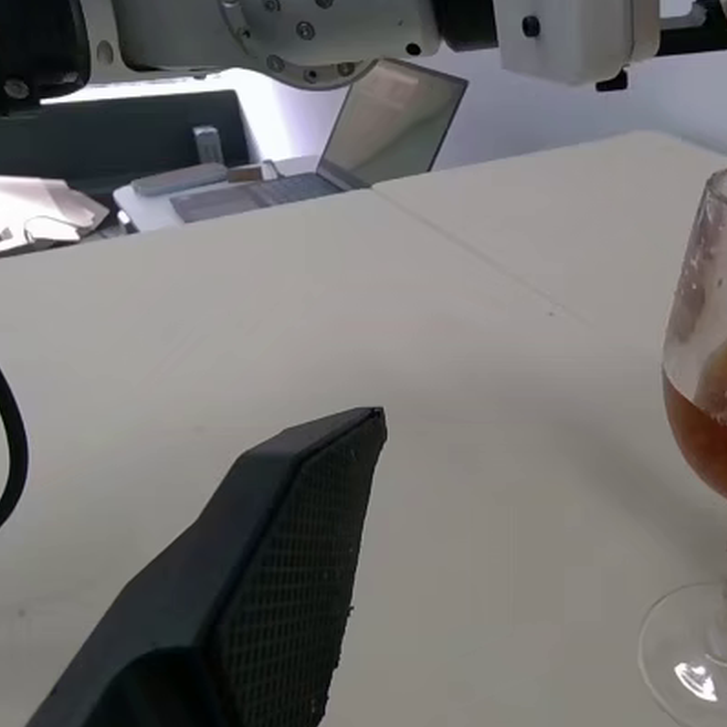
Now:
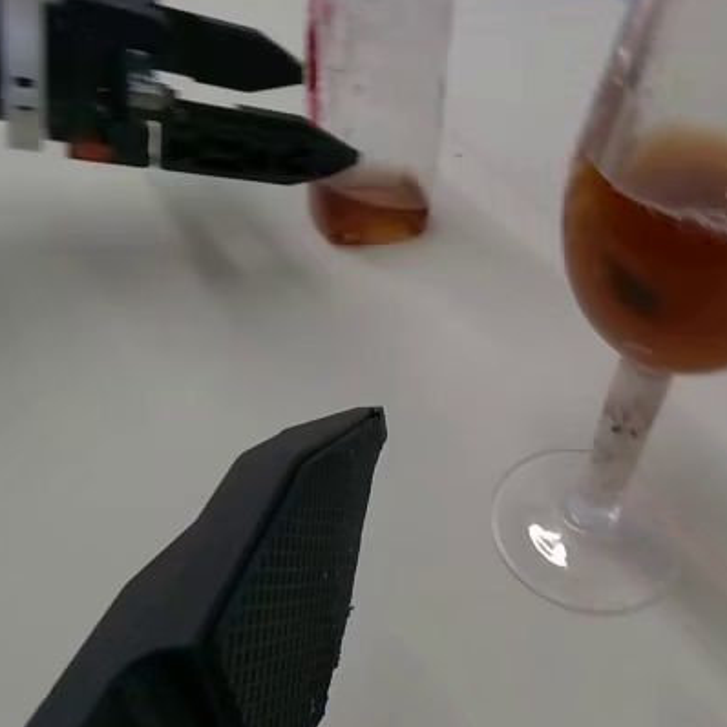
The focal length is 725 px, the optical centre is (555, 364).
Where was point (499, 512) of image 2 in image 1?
[644, 647]
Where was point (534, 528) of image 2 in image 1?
[681, 666]
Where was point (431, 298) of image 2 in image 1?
[550, 455]
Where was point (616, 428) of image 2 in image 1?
out of view
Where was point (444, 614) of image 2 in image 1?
out of view
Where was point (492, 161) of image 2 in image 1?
[583, 315]
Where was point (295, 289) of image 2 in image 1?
[430, 464]
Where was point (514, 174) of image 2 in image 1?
[605, 324]
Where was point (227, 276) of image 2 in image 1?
hidden
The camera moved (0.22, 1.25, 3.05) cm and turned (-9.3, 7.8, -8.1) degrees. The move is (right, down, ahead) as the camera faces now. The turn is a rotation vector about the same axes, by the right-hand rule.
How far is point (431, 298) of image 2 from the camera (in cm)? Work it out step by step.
Match in image 1: (550, 455)
Lens distortion: small
Corrected for the turn = (550, 455) rotated by (9.3, -7.8, 8.1) degrees = (447, 329)
Disparity in y = 329 − 298 = 31 px
Pixels from centre = 329 − 364 = -35 px
Depth = (focal length × move down − pixels from centre × move ahead) / disparity = (725 × 1.25 − (-35) × 3.05) / 31 = (906.25 − (-106.75)) / 31 = 1013 / 31 = 32.7 cm
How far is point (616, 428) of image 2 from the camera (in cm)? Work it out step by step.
Match in image 1: out of view, so can't triangulate
Depth by eye ≈ 22.2 cm
